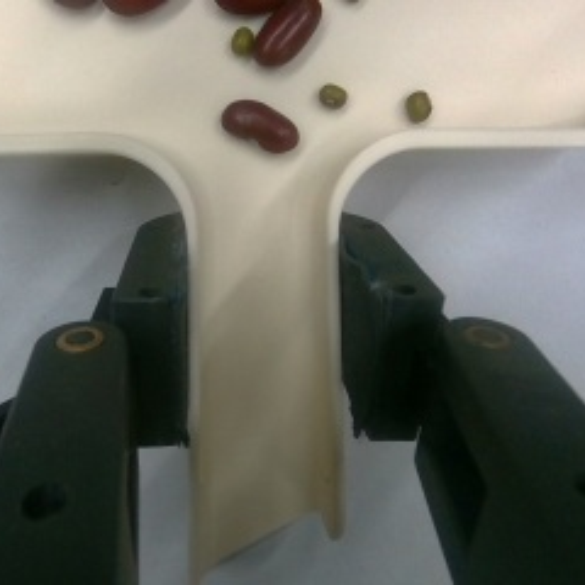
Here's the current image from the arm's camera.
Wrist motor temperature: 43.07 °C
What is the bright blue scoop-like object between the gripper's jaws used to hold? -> The scoop-like object is cream, not bright blue, and it has beans on it.
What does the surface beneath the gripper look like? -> It is a plain, pale surface with a whitish-grey tint.
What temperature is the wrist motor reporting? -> 43.07 °C
Along the viewing direction, how far away is the object at (79,74)? -> 10cm.
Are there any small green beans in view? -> Yes, there are a few.
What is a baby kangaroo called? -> A joey.
